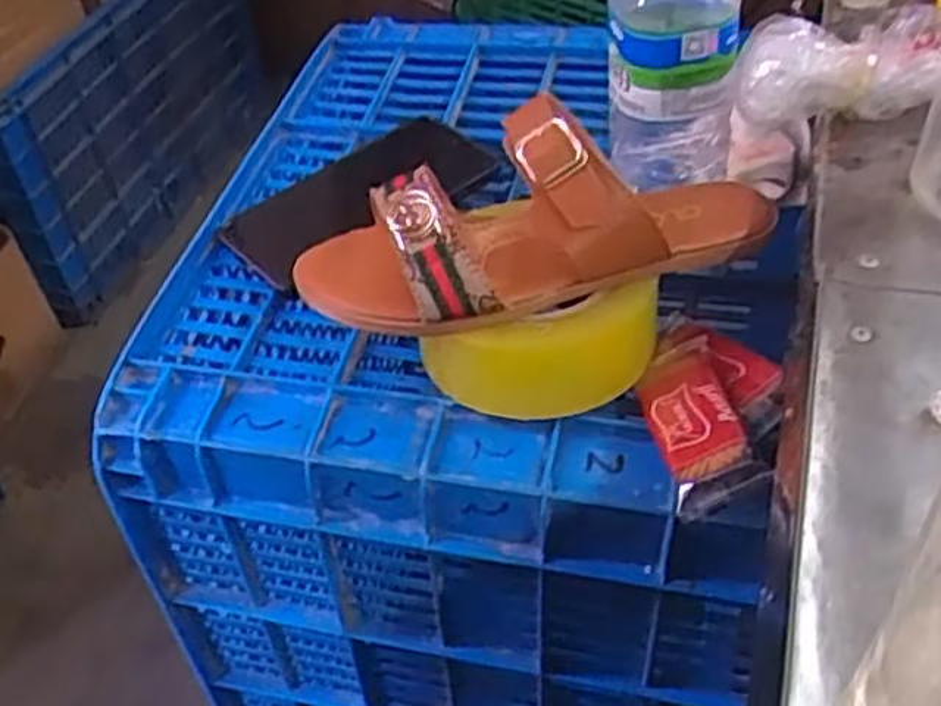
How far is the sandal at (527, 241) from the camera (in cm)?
46.4
